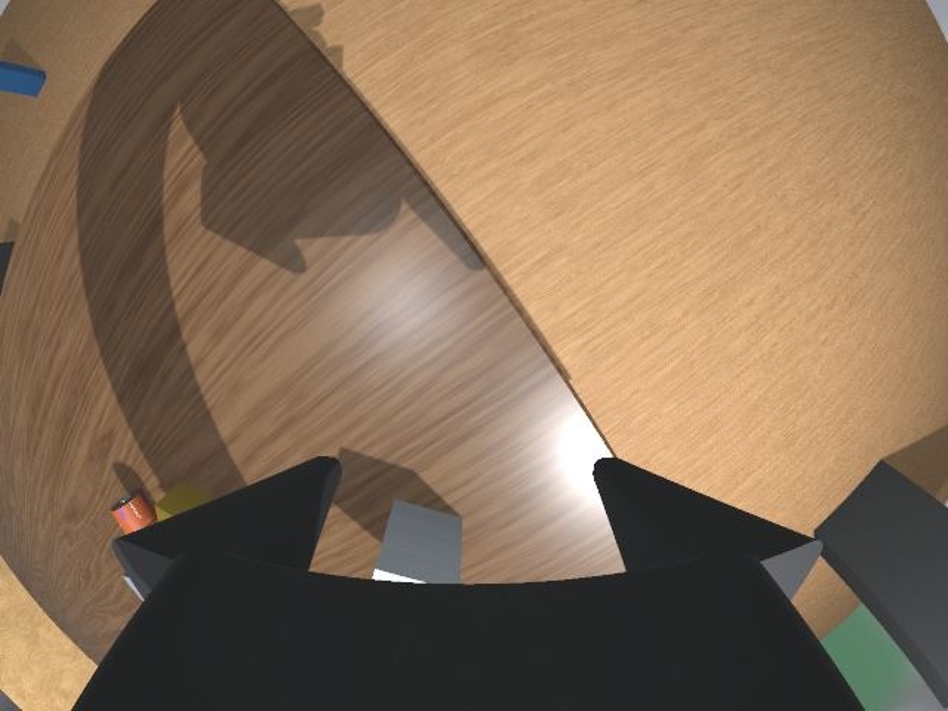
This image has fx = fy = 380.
The block at (419, 545) is located 4 inches from the end effector's fingertips.
The hand is nearer to either the surface at (439, 568) or the surface at (325, 430), and that one is the surface at (439, 568).
Depth aside, aligning with the surface at (405, 159) needs a move of 1 inch to the left and 4 inches up.
